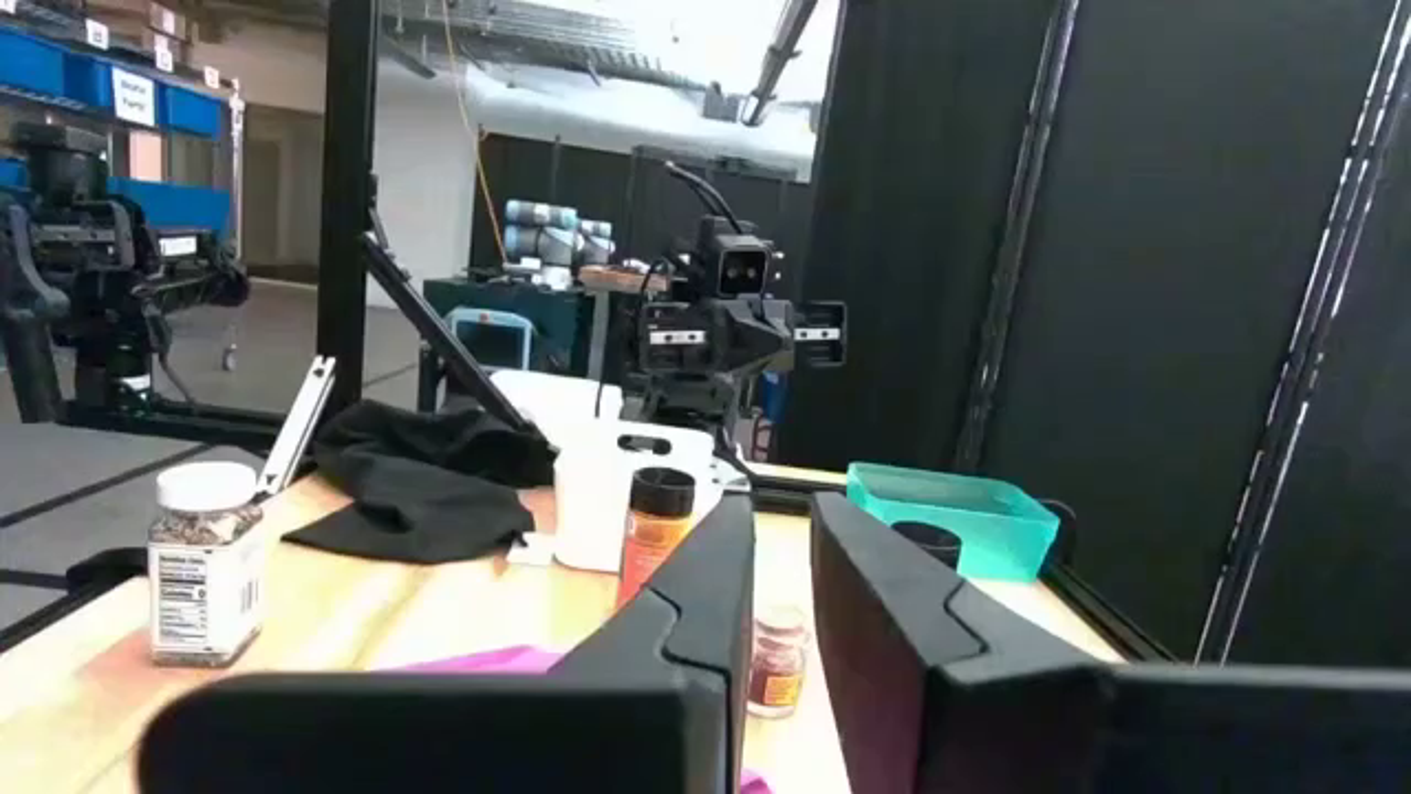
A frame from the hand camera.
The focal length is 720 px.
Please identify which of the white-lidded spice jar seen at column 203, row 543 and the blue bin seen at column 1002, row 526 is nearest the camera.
white-lidded spice jar
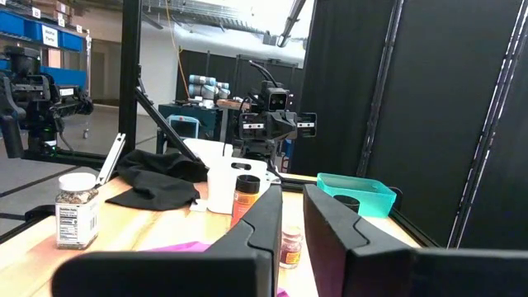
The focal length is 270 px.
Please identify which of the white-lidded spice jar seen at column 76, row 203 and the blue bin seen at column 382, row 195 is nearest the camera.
white-lidded spice jar
